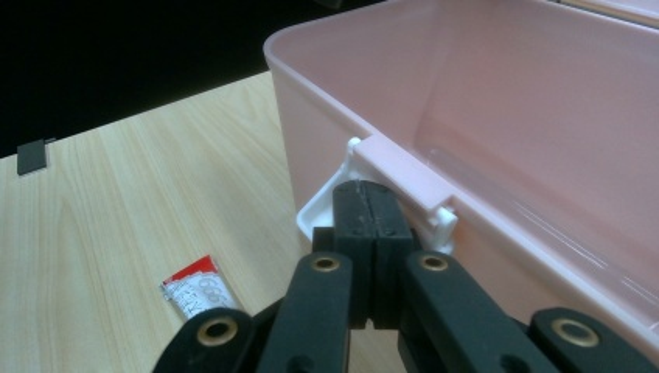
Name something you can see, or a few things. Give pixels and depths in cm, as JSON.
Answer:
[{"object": "table", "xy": [132, 202], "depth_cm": 25.9}, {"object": "white latch", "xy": [319, 213], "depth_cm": 9.7}, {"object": "tube", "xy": [199, 294], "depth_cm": 19.3}, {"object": "box", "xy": [505, 132], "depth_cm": 24.0}]

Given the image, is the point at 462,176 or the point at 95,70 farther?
the point at 95,70

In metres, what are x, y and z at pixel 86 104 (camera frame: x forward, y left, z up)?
(0.358, 0.259, 0.087)

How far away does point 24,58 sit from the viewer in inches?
12.63

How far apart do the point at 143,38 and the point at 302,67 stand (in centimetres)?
27.5

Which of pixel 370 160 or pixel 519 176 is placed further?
pixel 519 176

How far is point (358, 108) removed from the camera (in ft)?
0.754

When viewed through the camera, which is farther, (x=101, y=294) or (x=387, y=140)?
(x=101, y=294)

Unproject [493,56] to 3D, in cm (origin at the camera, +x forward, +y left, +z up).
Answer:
(22.4, -11.0, 8.6)

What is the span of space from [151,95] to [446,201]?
1.320ft

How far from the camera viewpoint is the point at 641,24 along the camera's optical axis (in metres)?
0.163

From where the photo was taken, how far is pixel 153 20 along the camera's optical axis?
361 mm

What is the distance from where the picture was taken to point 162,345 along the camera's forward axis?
0.608 feet

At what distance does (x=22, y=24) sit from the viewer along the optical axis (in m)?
0.309

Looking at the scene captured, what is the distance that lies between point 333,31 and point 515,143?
0.150 m

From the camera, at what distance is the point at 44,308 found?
20.1 cm

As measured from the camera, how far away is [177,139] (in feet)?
1.024

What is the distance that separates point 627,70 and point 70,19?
441mm
